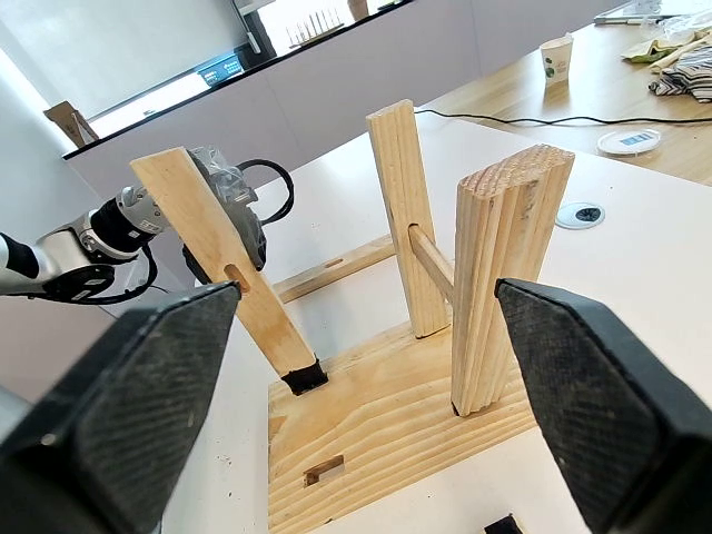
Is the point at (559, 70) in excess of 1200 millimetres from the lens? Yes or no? No.
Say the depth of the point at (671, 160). Approximately 490 millimetres.
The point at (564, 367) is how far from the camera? Approximately 69 millimetres.
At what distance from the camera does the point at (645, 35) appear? Approximately 898 millimetres.
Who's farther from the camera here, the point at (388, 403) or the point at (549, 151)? The point at (388, 403).
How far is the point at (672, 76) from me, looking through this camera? Approximately 625 millimetres.
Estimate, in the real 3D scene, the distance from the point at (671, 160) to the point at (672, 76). Approximately 283 millimetres.
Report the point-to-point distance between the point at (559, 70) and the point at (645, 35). Approximately 320 millimetres.
